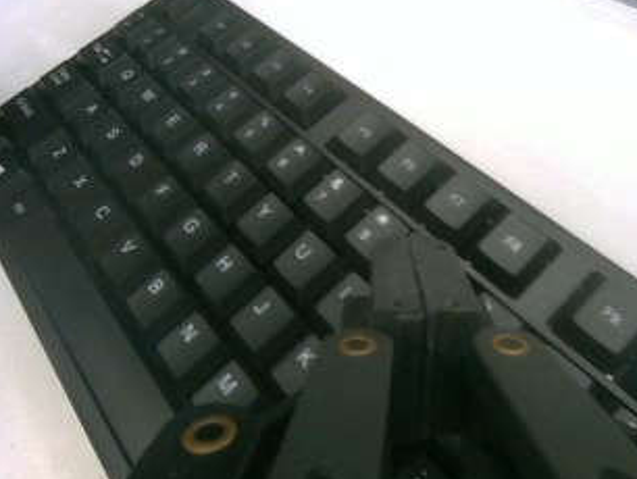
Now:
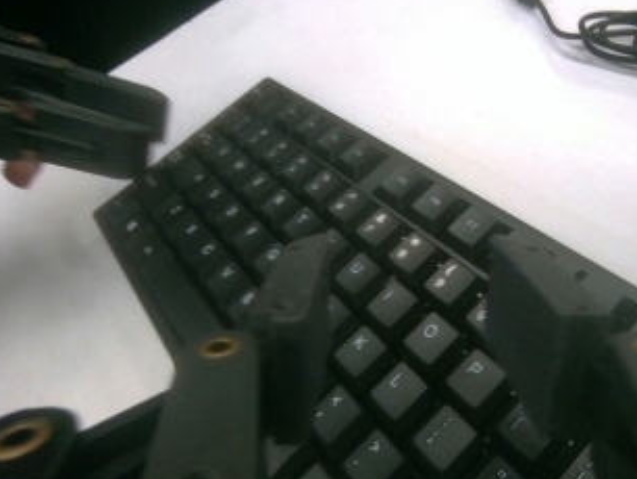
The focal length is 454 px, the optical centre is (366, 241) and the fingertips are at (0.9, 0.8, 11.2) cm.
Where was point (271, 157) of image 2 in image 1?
[191, 87]
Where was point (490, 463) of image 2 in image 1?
out of view
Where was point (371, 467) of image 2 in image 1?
out of view
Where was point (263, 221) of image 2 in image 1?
[178, 177]
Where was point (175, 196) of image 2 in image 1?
[60, 133]
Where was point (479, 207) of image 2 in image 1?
[464, 174]
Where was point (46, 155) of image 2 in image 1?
out of view
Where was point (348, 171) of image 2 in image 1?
[294, 115]
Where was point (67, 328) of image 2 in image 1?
out of view
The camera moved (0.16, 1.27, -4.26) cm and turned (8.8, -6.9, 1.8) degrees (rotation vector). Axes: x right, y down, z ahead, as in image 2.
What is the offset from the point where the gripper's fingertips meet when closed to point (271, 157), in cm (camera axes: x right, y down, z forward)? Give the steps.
In image 1: (191, 87)
Lens distortion: small
Without the rotation = (191, 87) rotated by (-8.8, 6.9, -1.8) degrees = (253, 170)
Parallax in x = 253 - 271 = -18 px
Pixels from centre = 253 - 366 = -113 px
Depth = (focal length * move right - pixels from centre * move ahead) / parallax = (454 * 0.16 - (-113) * (-4.26)) / (-18) = (72.64 - 481.38) / (-18) = -408.74 / (-18) = 22.7 cm
Right of the camera = (x - centre x) * depth / focal length = (271 - 366) * 22.7 / 454 = -4.8 cm
Down from the camera = (y - centre y) * depth / focal length = (157 - 241) * 22.7 / 454 = -4.2 cm
Offset = (right, down, depth) - fingertips = (-4.8, -4.2, 22.7) - (0.9, 0.8, 11.2) = (-5.7, -5.0, 11.5) cm
Between the fingers? no
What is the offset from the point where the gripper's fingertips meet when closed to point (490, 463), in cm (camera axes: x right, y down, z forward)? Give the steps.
In image 1: out of view, so can't triangulate
Depth by eye ≈ 11.9 cm
Right of the camera = (x - centre x) * depth / focal length = (490 - 366) * 11.9 / 454 = 3.3 cm
Down from the camera = (y - centre y) * depth / focal length = (463 - 241) * 11.9 / 454 = 5.8 cm
Offset = (right, down, depth) - fingertips = (3.3, 5.8, 11.9) - (0.9, 0.8, 11.2) = (2.4, 5.0, 0.7) cm
Between the fingers? no
